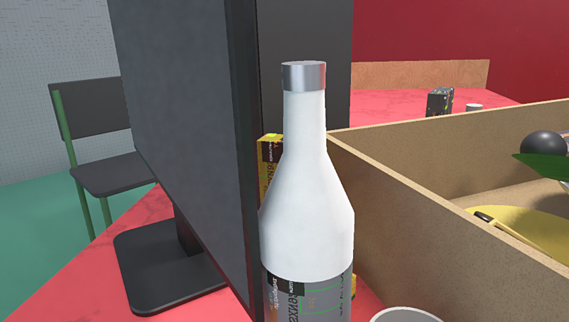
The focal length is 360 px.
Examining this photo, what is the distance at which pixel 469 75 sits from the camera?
1.829 metres

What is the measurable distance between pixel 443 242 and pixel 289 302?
0.155 metres

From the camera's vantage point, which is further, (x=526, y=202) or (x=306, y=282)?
(x=526, y=202)

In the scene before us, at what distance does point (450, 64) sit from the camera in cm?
182.3

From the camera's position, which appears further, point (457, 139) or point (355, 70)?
point (355, 70)

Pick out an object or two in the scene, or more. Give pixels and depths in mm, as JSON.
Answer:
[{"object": "ball", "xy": [544, 143], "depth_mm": 499}, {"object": "bottle", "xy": [305, 212], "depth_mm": 249}, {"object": "monitor", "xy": [190, 152], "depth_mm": 352}, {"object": "hex key", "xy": [519, 237], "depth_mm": 473}]

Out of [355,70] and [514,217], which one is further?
[355,70]

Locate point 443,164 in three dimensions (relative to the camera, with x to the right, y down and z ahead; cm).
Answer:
(29.1, 0.7, 65.5)

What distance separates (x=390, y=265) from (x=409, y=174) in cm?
25.9

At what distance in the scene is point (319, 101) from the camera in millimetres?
242

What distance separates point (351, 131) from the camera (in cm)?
56.4

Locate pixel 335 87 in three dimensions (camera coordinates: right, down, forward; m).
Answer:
(0.090, -0.130, 0.635)

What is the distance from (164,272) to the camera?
1.637ft

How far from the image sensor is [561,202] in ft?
2.177

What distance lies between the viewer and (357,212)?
0.472 metres

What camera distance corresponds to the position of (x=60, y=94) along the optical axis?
158.3cm

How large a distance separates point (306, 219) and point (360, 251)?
259mm

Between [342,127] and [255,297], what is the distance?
445mm
